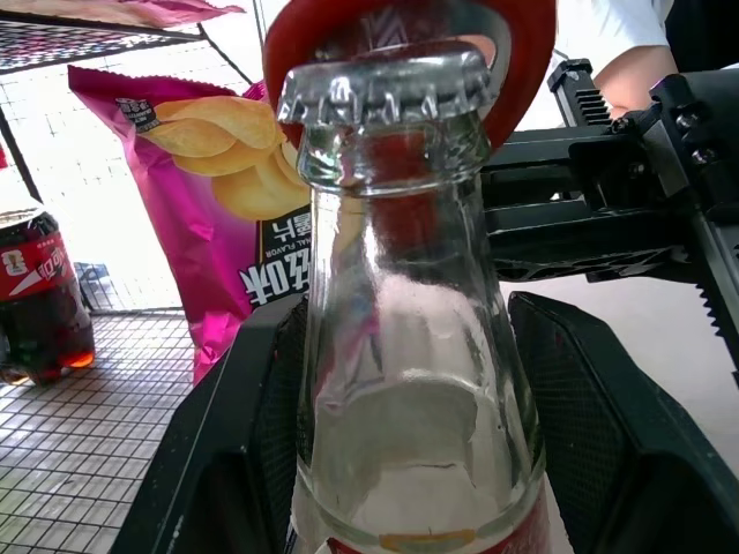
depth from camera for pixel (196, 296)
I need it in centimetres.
24.9 centimetres.
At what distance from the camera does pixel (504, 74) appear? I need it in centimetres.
6.9 centimetres.
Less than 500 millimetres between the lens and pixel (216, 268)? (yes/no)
Yes.
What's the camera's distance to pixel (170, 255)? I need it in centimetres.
24.1 centimetres.
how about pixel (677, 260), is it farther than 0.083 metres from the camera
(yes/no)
Yes.
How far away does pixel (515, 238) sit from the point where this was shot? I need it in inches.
3.9 inches.
